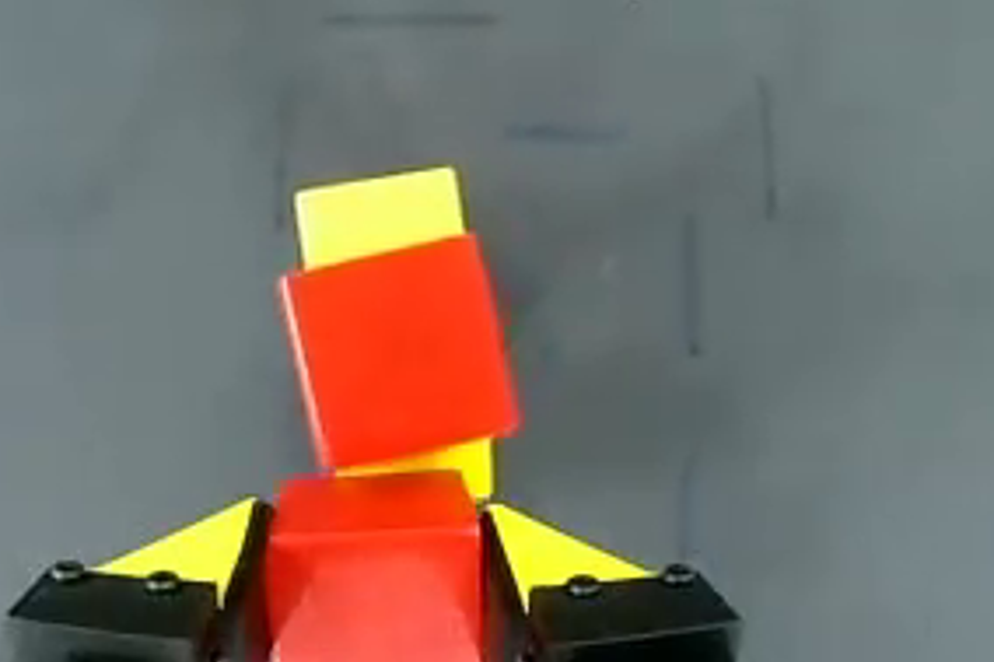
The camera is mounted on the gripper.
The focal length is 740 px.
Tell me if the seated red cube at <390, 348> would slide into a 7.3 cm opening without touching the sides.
yes

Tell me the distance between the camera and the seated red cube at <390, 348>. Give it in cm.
It's 10.6 cm away.

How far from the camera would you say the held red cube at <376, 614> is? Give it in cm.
The camera is 9.4 cm from the held red cube at <376, 614>.

